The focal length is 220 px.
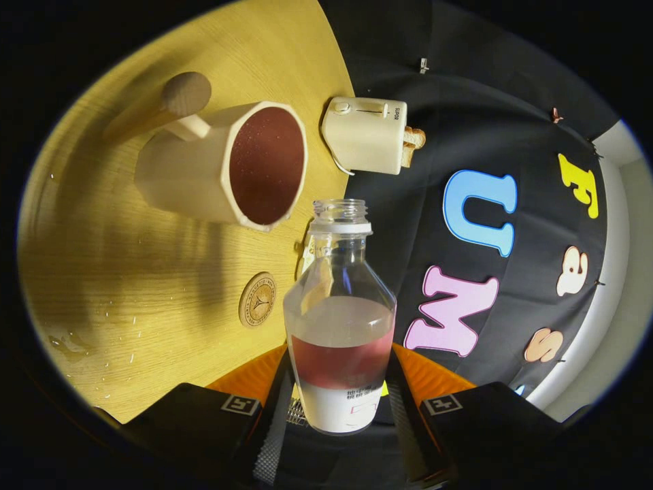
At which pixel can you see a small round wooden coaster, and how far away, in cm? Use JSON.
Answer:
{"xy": [256, 299], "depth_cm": 29.2}

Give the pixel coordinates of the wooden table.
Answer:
(128, 271)

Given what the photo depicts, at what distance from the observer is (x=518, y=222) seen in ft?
1.868

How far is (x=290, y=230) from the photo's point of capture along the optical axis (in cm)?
39.4

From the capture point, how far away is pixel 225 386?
0.081 meters

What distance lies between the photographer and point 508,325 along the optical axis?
0.554 m

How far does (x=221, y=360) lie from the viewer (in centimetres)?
22.6

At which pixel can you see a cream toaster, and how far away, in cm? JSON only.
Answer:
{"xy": [366, 135], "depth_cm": 36.3}

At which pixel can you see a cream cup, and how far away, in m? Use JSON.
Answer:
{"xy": [223, 163], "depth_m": 0.070}

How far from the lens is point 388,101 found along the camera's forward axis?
13.52 inches

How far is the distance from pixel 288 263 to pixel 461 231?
22.23 inches

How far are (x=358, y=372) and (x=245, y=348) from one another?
243 millimetres

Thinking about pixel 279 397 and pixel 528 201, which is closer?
pixel 279 397

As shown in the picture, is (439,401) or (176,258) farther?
(176,258)

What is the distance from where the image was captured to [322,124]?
0.420 metres

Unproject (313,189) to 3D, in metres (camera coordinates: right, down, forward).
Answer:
(-0.030, -0.138, 0.471)

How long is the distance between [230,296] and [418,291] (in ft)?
1.917

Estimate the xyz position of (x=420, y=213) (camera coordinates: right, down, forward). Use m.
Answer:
(0.299, -0.120, 0.668)

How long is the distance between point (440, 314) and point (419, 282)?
15.1 centimetres

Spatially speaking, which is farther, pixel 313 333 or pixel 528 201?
pixel 528 201

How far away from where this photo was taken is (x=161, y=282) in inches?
6.19
